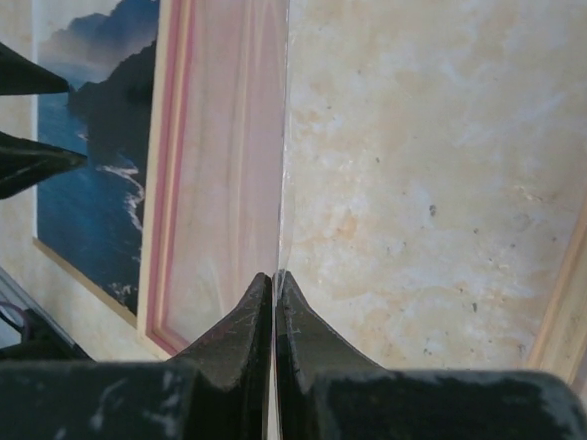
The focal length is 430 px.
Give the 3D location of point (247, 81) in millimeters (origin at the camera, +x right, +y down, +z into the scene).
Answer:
(-34, -102, 319)

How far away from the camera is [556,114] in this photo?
0.652ft

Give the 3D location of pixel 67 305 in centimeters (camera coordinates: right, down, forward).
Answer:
(-30.1, 11.4, 56.7)

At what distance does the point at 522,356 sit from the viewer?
0.219 metres

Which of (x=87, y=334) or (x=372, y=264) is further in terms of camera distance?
(x=87, y=334)

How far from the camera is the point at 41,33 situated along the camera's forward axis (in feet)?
1.729

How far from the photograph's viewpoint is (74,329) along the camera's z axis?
1.848ft

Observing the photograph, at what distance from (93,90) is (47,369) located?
19.24 inches

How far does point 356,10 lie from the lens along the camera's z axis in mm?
256

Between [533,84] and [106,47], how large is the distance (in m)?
0.394

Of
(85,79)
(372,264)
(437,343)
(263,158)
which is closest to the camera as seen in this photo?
(437,343)

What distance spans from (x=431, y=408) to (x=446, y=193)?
218mm

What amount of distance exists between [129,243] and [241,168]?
182mm

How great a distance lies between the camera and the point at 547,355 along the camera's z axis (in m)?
0.212

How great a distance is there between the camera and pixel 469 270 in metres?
0.232

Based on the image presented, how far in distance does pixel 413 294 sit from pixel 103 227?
0.358 metres

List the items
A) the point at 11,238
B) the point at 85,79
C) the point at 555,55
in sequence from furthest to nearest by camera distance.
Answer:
the point at 11,238
the point at 85,79
the point at 555,55

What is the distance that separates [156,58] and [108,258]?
0.224 meters

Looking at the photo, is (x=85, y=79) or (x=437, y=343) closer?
(x=437, y=343)

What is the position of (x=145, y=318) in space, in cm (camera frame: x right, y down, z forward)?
(-14.6, 9.7, 42.3)

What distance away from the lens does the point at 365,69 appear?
10.14 inches

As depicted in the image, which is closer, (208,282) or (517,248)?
(517,248)

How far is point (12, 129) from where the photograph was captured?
0.627 meters
